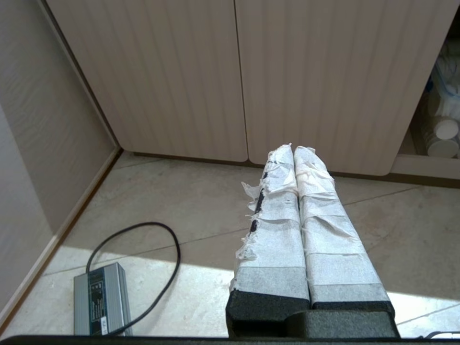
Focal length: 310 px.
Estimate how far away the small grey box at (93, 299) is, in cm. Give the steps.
Actual span ≈ 11.5 cm
Edges: (74, 300), (127, 298)
Span in the image = sqrt((127 - 74)^2 + (300 - 298)^2) = 53 px
Distance = focal length * actual span / span in the image = 310 * 11.5 / 53 = 67.3 cm
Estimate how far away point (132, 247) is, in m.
0.84
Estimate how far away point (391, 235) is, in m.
0.85
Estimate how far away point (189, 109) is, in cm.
84.8
